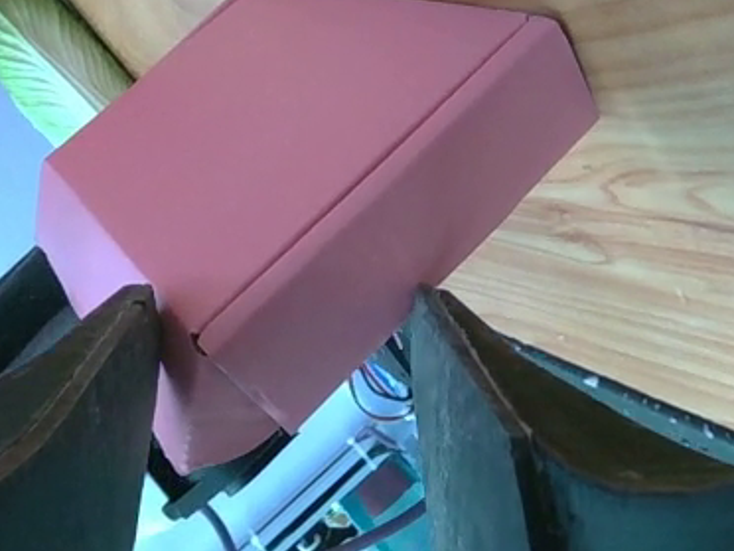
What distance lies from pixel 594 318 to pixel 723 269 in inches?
2.74

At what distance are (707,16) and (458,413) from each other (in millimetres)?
64

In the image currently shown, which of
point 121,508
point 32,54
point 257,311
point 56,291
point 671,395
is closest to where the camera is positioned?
point 121,508

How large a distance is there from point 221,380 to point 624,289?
10.5cm

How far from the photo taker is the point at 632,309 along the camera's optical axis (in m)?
0.21

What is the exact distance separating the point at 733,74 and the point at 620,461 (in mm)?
70

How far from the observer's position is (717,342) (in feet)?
0.61

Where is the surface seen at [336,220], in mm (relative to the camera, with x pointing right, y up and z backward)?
(-5, 9, -143)

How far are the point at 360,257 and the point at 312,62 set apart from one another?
0.06 m

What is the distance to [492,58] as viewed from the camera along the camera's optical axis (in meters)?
0.15

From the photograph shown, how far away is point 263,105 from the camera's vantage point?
18.2cm

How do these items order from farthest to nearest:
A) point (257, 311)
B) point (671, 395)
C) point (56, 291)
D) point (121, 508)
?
1. point (56, 291)
2. point (671, 395)
3. point (257, 311)
4. point (121, 508)

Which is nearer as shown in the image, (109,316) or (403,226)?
(109,316)

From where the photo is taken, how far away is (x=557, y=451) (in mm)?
79

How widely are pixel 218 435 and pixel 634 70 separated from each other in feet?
0.30

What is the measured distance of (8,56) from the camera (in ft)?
1.90

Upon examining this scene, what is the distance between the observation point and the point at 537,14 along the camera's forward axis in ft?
0.49

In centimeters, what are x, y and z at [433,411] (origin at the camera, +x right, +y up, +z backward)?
(0.9, -1.9, -12.3)

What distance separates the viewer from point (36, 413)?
87 mm

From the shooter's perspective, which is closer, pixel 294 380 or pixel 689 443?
pixel 294 380

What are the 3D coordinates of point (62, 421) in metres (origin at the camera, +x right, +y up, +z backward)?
(-0.032, -0.015, -0.087)

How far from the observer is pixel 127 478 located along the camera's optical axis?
0.12m
